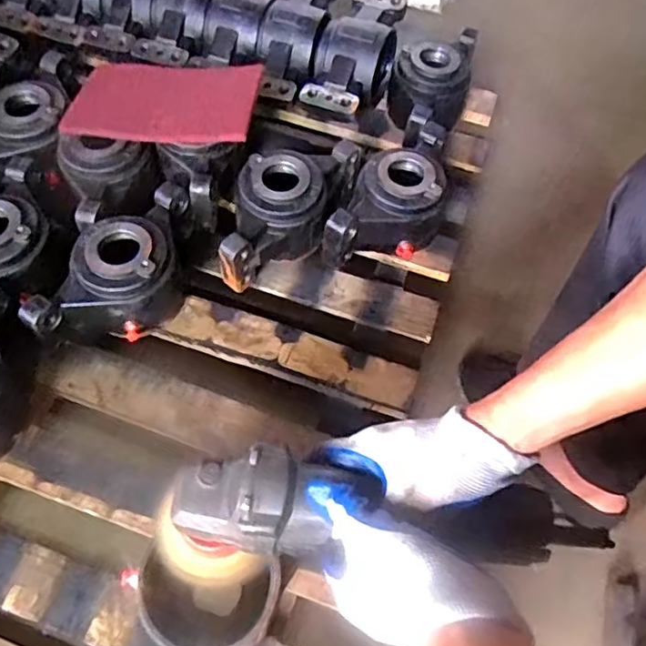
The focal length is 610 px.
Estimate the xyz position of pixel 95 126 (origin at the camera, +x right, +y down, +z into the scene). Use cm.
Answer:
(-27.6, -23.9, 73.1)

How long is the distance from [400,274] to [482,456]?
0.429 meters

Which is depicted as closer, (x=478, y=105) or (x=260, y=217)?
(x=260, y=217)

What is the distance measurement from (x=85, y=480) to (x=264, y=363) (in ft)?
0.736

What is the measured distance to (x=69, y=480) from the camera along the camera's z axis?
24.21 inches

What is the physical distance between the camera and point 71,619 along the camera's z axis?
556 mm

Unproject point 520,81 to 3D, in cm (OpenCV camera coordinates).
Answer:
(37.7, -46.0, 114.9)

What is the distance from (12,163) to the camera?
716 mm

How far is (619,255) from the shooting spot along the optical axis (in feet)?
1.407

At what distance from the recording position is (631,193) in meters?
0.413

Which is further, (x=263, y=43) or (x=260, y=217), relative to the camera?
(x=263, y=43)

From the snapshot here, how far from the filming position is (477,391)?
79.1 cm

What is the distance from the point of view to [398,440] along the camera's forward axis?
42.0 centimetres

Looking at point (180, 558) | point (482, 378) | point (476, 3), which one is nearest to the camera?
point (180, 558)

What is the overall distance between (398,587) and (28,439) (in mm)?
457

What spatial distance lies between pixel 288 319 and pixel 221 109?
0.298 metres

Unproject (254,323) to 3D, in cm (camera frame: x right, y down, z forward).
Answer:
(-8.2, 0.1, 72.3)

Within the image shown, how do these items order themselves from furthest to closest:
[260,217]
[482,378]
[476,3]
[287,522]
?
[476,3], [482,378], [260,217], [287,522]

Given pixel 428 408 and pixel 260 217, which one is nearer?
pixel 260 217

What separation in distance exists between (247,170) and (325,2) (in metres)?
0.373

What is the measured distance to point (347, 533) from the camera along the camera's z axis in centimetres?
38.6

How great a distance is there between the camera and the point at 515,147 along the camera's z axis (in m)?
1.002

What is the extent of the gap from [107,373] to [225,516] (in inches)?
12.31
